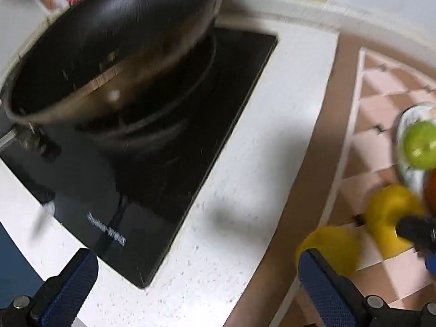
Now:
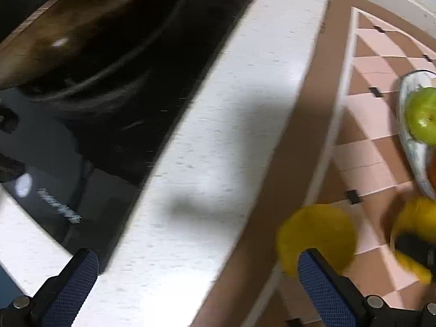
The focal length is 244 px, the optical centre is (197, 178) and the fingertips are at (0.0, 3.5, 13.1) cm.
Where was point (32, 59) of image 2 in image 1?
[91, 104]
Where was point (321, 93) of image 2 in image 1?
[333, 133]
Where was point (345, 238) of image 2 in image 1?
[352, 255]
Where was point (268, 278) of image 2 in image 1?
[288, 290]
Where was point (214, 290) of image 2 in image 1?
[242, 300]
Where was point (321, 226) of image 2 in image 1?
[330, 242]
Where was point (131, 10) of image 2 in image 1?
[177, 67]
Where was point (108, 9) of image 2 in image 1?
[160, 68]
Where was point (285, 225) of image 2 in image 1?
[302, 244]
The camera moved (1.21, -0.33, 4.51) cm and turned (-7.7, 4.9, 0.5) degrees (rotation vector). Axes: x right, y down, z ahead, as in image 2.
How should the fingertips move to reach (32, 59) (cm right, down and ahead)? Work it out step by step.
In image 1: (91, 104)
Lens distortion: too large to triangulate
Depth by eye ≈ 12.2 cm
Right of the camera ≈ -11.1 cm
Down from the camera ≈ -8.0 cm
Offset = (right, down, depth) - fingertips = (-11.1, -8.0, 12.2) - (0.0, 3.5, 13.1) = (-11.1, -11.5, -0.9) cm
Between the fingers? no
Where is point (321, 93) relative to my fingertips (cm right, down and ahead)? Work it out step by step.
In image 1: (333, 133)
Lens distortion: too large to triangulate
Depth by eye ≈ 20.3 cm
Right of the camera ≈ 12.0 cm
Down from the camera ≈ -8.2 cm
Offset = (right, down, depth) - fingertips = (12.0, -8.2, 20.3) - (0.0, 3.5, 13.1) = (12.0, -11.7, 7.2) cm
Between the fingers? no
